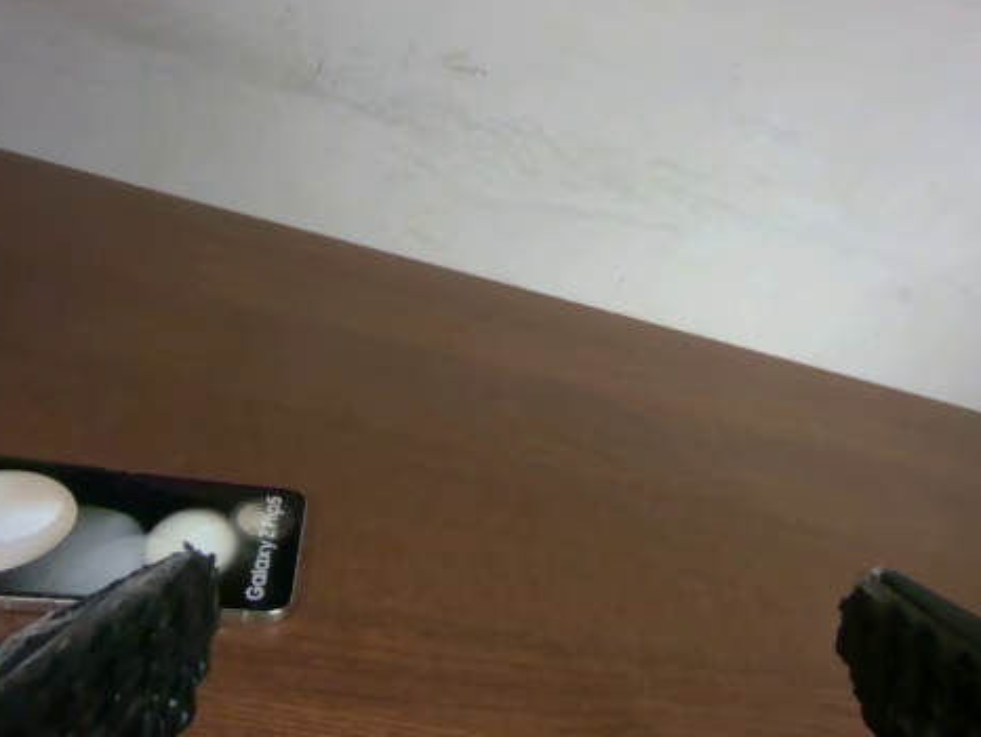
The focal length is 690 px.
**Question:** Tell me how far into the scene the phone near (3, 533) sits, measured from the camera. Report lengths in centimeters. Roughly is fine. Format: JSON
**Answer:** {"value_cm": 27}

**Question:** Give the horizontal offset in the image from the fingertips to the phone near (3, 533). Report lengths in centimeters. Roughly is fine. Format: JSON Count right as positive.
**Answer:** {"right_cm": -21}

